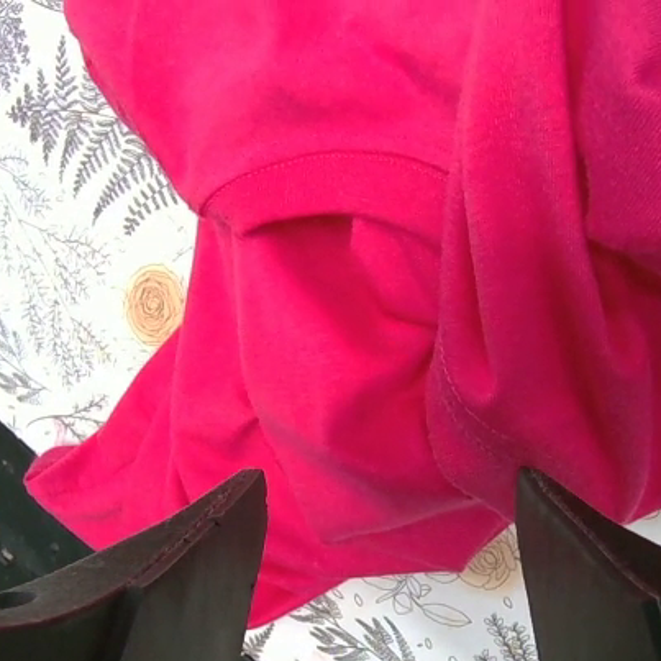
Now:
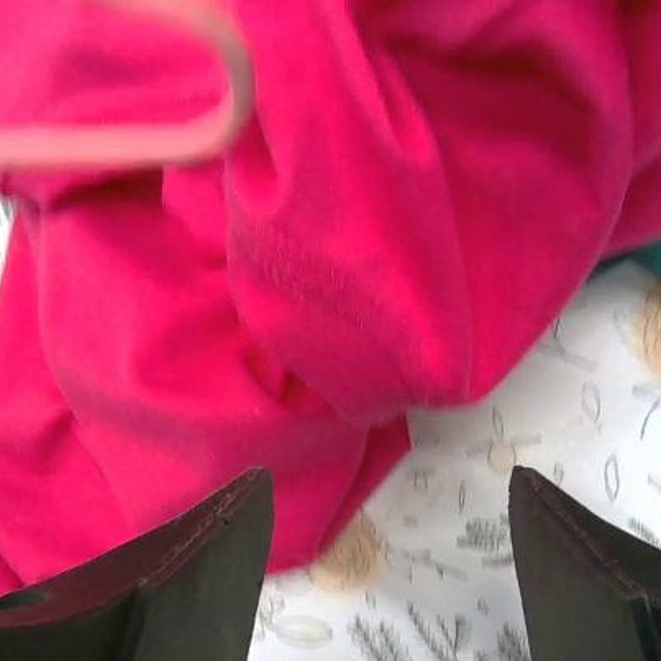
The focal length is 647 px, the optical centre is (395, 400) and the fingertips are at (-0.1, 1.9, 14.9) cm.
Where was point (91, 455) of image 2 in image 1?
[275, 456]
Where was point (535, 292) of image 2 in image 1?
out of view
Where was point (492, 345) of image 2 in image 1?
out of view
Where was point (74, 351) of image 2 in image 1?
[272, 395]
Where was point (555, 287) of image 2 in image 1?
out of view
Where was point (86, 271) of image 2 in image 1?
[281, 316]
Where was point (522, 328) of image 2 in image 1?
out of view
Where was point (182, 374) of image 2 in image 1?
[369, 438]
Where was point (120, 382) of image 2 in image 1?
[313, 433]
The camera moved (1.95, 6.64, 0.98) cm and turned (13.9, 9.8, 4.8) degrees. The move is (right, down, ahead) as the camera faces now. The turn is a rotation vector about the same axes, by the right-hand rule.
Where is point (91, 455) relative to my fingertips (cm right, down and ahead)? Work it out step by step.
Match in image 1: (275, 456)
Lens distortion: small
With the camera's turn undone = (275, 456) rotated by (-13.9, -9.8, -4.8) degrees = (158, 644)
Parallax in y = 644 - 455 = 189 px
Pixels from centre = 644 - 400 = 244 px
Depth = (focal length * move down - pixels from centre * move ahead) / parallax = (647 * 6.64 - 244 * 0.98) / 189 = (4296.08 - 239.12) / 189 = 4056.96 / 189 = 21.5 cm
Right of the camera = (x - centre x) * depth / focal length = (91 - 395) * 21.5 / 647 = -10.1 cm
Down from the camera = (y - centre y) * depth / focal length = (455 - 400) * 21.5 / 647 = 1.8 cm
Offset = (right, down, depth) - fingertips = (-10.1, 1.8, 21.5) - (-0.1, 1.9, 14.9) = (-10.0, -0.1, 6.6) cm
Between the fingers? no
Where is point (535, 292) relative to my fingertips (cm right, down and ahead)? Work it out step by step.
Match in image 1: out of view, so can't triangulate
Depth by eye ~ 13.7 cm
Right of the camera = (x - centre x) * depth / focal length = (535 - 395) * 13.7 / 647 = 3.0 cm
Down from the camera = (y - centre y) * depth / focal length = (292 - 400) * 13.7 / 647 = -2.3 cm
Offset = (right, down, depth) - fingertips = (3.0, -2.3, 13.7) - (-0.1, 1.9, 14.9) = (3.1, -4.2, -1.2) cm
Between the fingers? no
